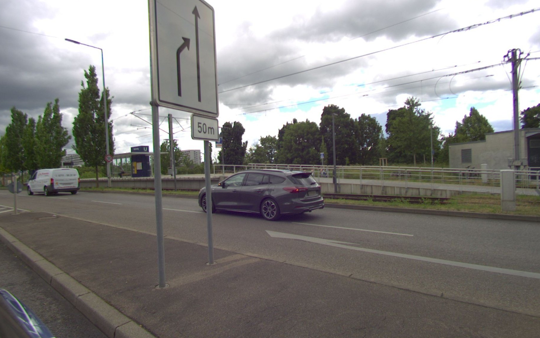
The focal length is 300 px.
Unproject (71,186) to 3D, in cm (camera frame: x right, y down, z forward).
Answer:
(-1345, 113, 1965)

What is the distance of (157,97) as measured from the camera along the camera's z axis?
125 inches

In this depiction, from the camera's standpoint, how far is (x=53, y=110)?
32.5 m

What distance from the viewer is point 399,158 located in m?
40.1

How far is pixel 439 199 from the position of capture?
13.9 m

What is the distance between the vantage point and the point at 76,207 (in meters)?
12.7

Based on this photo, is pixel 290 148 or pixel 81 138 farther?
pixel 290 148

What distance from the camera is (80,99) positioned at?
24.9 m

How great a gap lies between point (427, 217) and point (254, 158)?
36776mm

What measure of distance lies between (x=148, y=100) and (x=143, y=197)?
15521 mm

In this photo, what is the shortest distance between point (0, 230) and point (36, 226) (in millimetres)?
738

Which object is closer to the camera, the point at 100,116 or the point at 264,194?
the point at 264,194

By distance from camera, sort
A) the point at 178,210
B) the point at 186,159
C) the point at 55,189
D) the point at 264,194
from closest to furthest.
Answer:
1. the point at 264,194
2. the point at 178,210
3. the point at 55,189
4. the point at 186,159

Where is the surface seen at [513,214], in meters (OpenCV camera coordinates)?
(6.43, 1.16, 8.06)

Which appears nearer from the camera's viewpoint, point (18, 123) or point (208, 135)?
point (208, 135)

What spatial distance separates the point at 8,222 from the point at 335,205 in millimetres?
9147

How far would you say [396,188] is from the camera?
53.1 ft

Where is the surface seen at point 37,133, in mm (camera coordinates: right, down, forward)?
(-28088, -4158, 34822)

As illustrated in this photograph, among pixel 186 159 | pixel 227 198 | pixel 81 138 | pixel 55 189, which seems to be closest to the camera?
pixel 227 198

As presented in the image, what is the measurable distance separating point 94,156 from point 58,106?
13713 millimetres

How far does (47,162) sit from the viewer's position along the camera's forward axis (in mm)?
30919

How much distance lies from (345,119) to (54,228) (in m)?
41.6

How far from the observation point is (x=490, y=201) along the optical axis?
1209 cm
